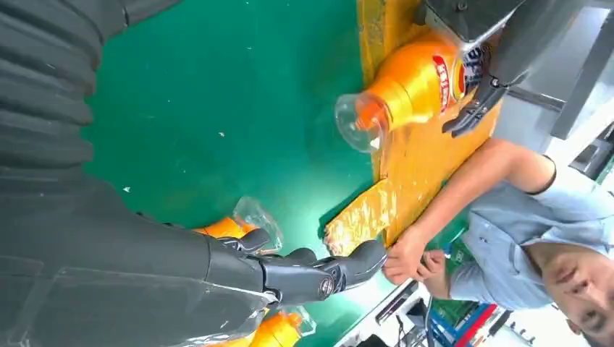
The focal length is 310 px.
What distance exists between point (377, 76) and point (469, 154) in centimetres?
38.9

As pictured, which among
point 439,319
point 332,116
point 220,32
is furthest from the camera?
point 439,319

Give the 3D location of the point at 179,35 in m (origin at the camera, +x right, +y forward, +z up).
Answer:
(-0.086, 0.209, 0.094)

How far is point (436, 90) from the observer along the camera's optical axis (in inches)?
12.40

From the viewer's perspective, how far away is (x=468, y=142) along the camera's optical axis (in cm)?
58.6

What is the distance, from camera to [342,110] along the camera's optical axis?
1.035 ft

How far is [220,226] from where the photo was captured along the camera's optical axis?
0.306 m

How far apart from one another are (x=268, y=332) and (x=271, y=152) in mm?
265

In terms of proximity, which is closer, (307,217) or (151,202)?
(151,202)

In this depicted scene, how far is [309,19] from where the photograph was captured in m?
0.261

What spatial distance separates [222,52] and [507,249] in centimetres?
76.1

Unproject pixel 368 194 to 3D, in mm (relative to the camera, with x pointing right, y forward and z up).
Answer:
(90, 458, -28)

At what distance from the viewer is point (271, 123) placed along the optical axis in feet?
0.963

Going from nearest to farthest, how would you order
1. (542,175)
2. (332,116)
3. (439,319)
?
(332,116), (542,175), (439,319)

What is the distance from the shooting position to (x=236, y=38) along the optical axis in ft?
0.765

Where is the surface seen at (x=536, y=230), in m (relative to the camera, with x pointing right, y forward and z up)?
(0.498, 0.676, -0.121)

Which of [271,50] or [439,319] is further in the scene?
[439,319]

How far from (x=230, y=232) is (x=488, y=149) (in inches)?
21.49

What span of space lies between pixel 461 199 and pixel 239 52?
525mm

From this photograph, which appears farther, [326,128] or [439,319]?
[439,319]

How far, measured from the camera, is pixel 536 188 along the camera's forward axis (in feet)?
1.992

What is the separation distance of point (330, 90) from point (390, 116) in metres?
0.066

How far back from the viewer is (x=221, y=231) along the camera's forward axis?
302 mm
